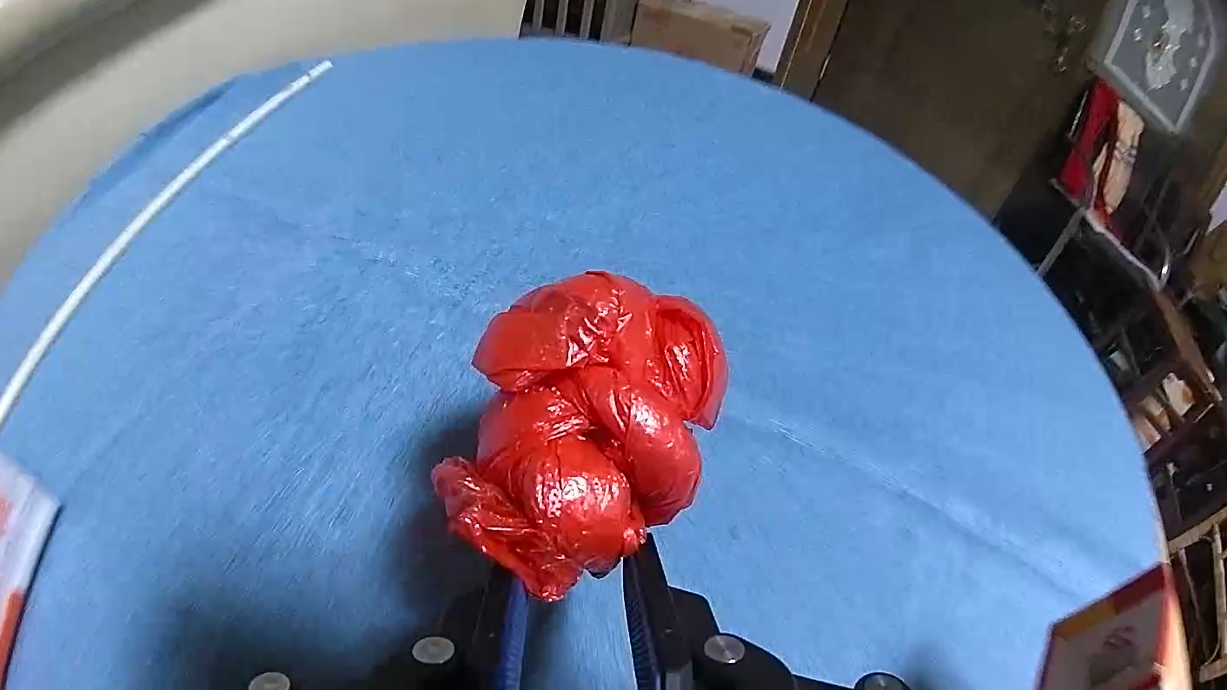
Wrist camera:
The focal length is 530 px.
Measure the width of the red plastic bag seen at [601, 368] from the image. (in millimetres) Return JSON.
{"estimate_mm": 45}
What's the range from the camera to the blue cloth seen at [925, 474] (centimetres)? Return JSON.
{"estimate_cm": 21.6}
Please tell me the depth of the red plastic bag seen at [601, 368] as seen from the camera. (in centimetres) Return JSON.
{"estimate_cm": 10.1}
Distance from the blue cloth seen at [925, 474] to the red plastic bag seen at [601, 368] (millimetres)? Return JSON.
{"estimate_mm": 206}
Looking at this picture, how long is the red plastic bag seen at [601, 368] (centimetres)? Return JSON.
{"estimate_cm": 6.6}
